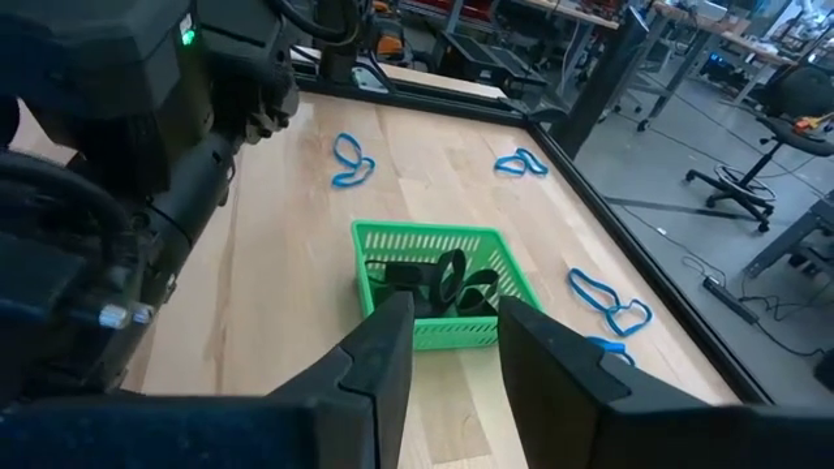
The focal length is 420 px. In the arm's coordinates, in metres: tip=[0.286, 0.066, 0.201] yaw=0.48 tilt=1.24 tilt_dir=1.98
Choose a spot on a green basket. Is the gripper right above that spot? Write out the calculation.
Green basket: pixel (386, 240)
Where the gripper would land: below the picture
Offset right in the picture ≈ -0.006 m
Offset up in the picture ≈ 0.226 m
Picture right, in the arm's axes = (cos(yaw), sin(yaw)) = (cos(0.48), sin(0.48)) = (0.887, 0.462)
Picture up, in the arm's axes = (-sin(yaw), cos(yaw)) = (-0.462, 0.887)
Move = offset right * picture right + offset up * picture up = -0.006 * (0.887, 0.462) + 0.226 * (-0.462, 0.887) = (-0.110, 0.198) m
Target = tip + move = (0.286, 0.066) + (-0.110, 0.198) = (0.176, 0.264) m
Distance to move = sqrt((-0.110)^2 + 0.198^2) = 0.227 m
Lined up (within 0.02 m)? 0.227 >= 0.02, so no
